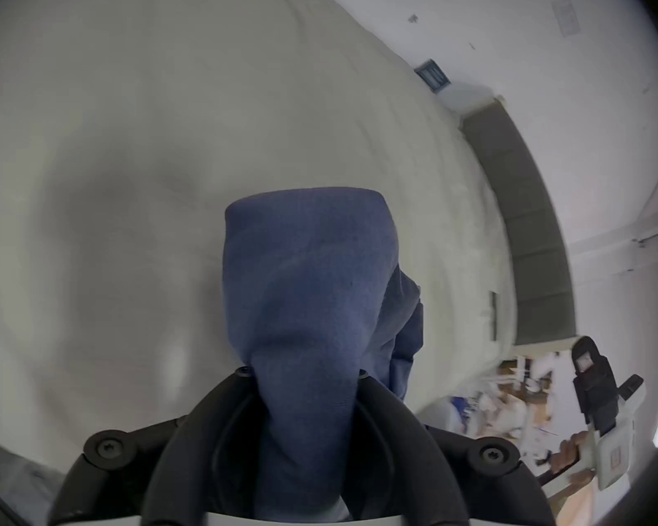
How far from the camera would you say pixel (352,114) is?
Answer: 28.8 centimetres.
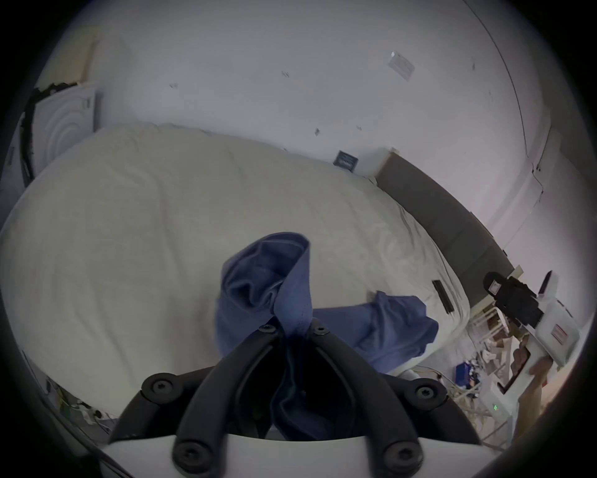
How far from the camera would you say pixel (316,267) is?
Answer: 39.7 centimetres.
